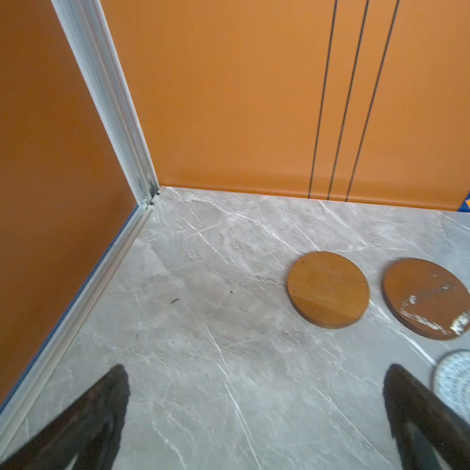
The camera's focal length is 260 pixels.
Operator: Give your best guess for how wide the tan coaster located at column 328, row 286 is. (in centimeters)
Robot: 10.7 cm.
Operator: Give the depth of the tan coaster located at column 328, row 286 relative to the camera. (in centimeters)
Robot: 35.7 cm.
